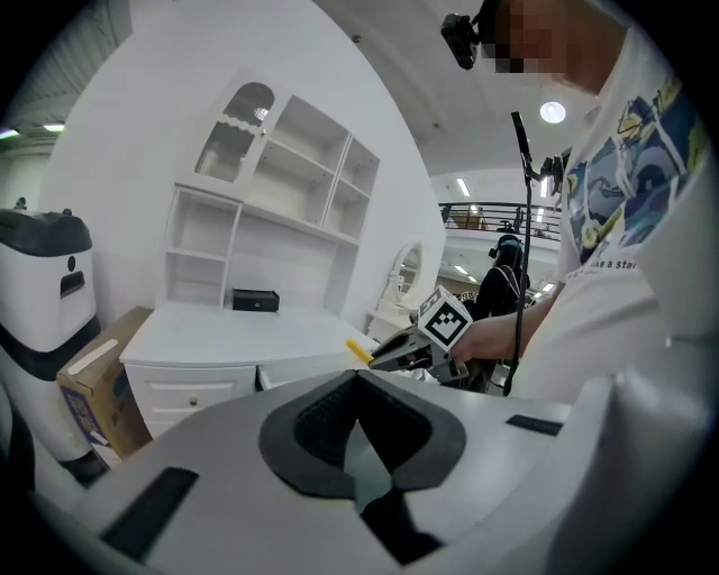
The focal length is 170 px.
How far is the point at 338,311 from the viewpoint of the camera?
1.097m

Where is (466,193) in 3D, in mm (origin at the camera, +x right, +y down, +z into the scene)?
(2765, -2371, 3518)

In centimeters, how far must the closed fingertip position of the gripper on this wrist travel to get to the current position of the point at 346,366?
69.6

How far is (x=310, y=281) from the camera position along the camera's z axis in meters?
1.104

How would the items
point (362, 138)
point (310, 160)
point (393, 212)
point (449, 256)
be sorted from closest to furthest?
1. point (310, 160)
2. point (362, 138)
3. point (393, 212)
4. point (449, 256)

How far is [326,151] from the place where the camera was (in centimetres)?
89.4

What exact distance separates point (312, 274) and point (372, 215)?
2.130 feet

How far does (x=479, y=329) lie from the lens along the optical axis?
0.252 meters

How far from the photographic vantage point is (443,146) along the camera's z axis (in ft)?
10.028

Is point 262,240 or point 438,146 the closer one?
point 262,240

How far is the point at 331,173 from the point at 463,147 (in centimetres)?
416.4

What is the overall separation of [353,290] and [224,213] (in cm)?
98.0

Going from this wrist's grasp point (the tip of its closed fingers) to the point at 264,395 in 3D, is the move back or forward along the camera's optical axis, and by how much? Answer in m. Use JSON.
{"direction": "back", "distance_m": 0.043}

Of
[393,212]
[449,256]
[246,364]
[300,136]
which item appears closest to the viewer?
[246,364]

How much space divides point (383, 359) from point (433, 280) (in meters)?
2.196

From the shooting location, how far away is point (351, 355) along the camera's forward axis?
2.321ft

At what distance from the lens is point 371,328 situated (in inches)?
58.23

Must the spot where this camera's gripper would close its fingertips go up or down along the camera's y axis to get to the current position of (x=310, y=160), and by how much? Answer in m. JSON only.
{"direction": "up", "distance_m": 0.667}

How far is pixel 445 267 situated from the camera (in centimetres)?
485.4

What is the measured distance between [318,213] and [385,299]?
101.3cm

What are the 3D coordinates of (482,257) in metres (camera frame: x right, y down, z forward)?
(3.110, -0.740, 3.617)

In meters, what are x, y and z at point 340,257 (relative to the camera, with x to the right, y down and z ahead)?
(-0.108, -0.201, 1.125)

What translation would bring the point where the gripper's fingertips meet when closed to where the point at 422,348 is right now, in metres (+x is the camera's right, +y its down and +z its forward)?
(0.103, 0.050, 0.156)

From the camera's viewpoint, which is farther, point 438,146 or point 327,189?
point 438,146

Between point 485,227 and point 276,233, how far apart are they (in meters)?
4.502

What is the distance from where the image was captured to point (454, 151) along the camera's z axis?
9.764 ft
